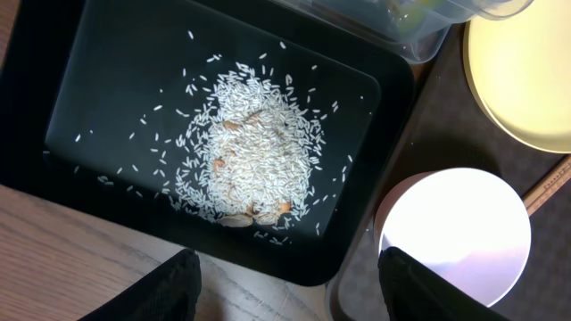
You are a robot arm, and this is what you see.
Question: Along the approach axis only, how far from the fingertips to the round yellow plate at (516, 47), in centimetres?
Answer: Approx. 19.5 cm.

Question: How far do I need to slide sideways to line up with the round yellow plate, in centimetres?
Answer: That's 19.8 cm right.

Question: Are the gripper fingertips closer than 9.8 cm to the black tray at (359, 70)?
Answer: No.

